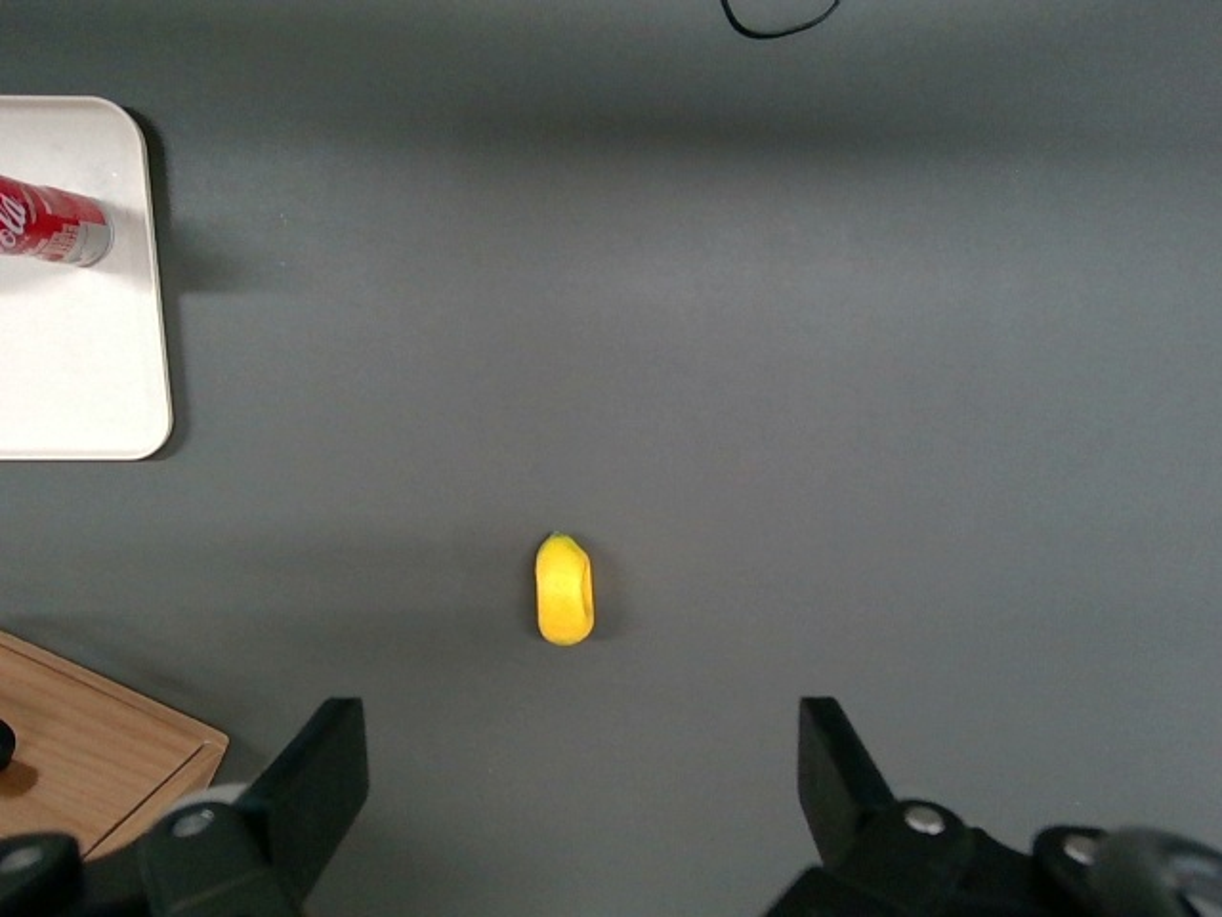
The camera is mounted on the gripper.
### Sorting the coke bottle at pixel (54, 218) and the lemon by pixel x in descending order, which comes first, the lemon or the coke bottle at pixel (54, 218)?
The lemon

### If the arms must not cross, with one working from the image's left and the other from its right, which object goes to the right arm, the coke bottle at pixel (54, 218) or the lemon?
The lemon

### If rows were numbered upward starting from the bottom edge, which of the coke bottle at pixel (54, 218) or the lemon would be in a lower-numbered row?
The lemon

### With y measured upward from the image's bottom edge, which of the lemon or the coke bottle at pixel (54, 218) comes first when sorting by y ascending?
The lemon

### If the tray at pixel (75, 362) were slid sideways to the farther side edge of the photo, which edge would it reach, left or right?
Right

